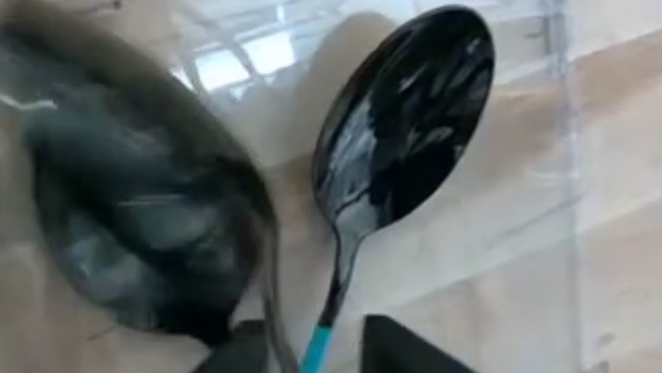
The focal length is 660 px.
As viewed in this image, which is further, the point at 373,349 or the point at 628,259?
the point at 628,259

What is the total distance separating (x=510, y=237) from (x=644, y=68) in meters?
0.05

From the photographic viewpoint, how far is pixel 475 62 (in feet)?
0.48

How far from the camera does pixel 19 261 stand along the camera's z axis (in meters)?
0.14

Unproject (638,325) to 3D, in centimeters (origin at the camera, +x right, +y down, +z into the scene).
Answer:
(8.8, 4.0, 19.8)

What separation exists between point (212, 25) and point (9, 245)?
0.07 metres

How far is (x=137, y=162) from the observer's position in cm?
13.1

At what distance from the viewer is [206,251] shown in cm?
13.9

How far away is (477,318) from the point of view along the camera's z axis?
0.593 feet

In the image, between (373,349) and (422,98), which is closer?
(373,349)

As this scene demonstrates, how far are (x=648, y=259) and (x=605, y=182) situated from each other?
0.03 meters

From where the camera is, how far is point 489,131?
16.8cm

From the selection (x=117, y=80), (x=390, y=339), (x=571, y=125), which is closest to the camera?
(x=390, y=339)

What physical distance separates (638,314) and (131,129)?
0.498 ft

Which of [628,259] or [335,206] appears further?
[628,259]

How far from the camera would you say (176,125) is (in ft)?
0.44

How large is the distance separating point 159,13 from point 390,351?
8.8cm

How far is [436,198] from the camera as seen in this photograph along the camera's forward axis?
168 millimetres

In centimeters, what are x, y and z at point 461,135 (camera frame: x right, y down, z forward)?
(2.8, -1.1, 14.8)

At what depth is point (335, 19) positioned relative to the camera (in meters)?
0.15

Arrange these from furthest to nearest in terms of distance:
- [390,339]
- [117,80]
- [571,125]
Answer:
1. [571,125]
2. [117,80]
3. [390,339]

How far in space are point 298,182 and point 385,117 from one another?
2.8 cm

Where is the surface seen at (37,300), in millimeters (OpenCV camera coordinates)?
(-67, 26, 143)
